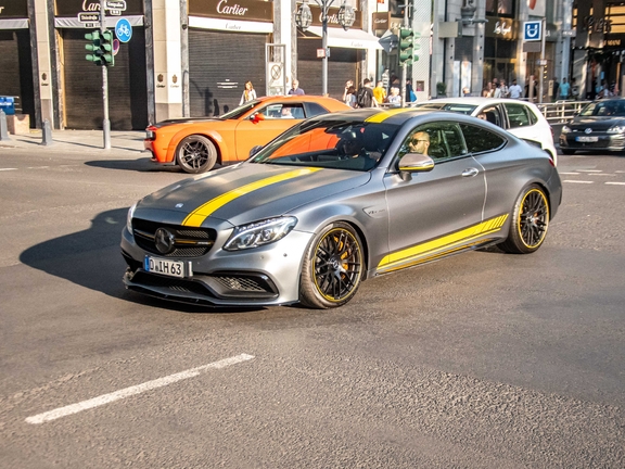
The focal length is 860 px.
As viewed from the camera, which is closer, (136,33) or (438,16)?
(136,33)

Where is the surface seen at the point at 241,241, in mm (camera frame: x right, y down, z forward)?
(-516, 51, 6254)

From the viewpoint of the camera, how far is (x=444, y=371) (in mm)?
5260

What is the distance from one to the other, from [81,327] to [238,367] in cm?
153

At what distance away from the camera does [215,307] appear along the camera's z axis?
6.75 m

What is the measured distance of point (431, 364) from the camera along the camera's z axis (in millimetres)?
5405

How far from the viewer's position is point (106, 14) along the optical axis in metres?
31.5

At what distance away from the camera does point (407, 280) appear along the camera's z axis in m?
7.80

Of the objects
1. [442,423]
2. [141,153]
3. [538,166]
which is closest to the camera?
[442,423]

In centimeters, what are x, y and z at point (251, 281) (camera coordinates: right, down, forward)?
(-45, 34, 626)

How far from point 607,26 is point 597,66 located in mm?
3045

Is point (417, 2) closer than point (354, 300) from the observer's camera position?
No

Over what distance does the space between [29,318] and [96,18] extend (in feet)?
58.9

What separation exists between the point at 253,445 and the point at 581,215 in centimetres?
872

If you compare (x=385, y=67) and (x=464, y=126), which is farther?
(x=385, y=67)

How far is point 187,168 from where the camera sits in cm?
1764

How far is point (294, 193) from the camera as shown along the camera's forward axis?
6.61 meters

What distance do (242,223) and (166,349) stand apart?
1.12m

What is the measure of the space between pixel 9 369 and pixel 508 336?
10.9 ft

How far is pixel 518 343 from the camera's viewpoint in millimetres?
5829

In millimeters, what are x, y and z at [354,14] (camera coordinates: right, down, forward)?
(1795, -9437, 36956)

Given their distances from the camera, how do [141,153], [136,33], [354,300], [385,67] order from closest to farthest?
1. [354,300]
2. [141,153]
3. [136,33]
4. [385,67]

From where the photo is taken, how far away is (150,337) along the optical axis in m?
5.97
